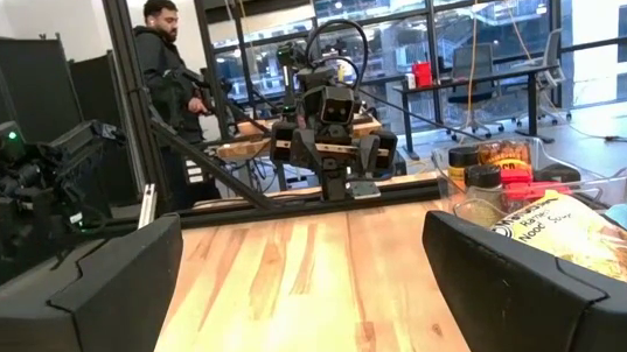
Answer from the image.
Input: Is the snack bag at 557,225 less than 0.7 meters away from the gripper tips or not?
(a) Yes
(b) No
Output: (a) Yes
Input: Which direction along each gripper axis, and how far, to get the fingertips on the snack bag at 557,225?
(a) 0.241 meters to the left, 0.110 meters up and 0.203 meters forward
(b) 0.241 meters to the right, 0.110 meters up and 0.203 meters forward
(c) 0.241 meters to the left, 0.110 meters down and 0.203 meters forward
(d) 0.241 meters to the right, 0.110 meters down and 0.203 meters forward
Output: (d) 0.241 meters to the right, 0.110 meters down and 0.203 meters forward
